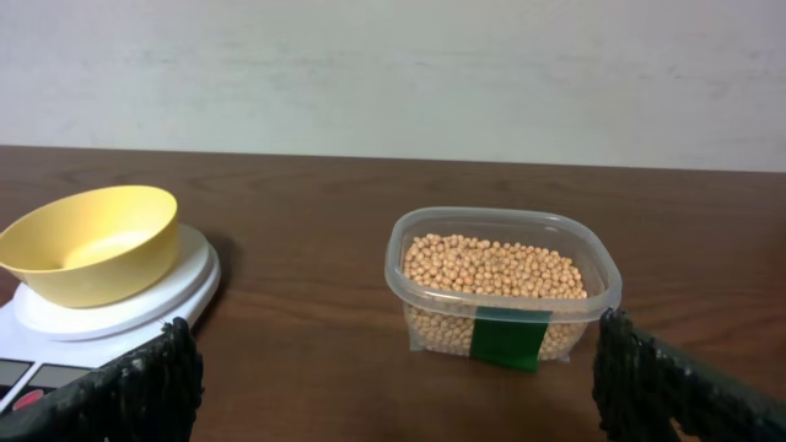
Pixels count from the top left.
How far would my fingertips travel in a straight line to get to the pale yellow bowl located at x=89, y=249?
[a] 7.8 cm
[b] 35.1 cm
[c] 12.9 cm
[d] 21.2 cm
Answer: b
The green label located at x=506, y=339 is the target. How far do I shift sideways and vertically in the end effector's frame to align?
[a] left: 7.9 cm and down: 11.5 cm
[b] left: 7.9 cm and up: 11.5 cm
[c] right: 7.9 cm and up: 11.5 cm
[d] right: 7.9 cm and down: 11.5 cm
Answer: d
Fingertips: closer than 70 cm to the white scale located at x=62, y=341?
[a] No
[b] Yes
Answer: b
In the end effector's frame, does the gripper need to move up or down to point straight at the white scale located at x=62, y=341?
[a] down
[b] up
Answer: a
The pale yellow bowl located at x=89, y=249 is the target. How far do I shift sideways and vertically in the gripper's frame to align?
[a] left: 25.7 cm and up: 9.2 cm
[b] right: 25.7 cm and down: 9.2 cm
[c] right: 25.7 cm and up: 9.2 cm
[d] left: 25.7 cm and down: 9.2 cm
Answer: d
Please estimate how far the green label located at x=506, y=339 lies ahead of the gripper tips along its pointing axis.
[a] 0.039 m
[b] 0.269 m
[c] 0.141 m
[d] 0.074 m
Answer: c
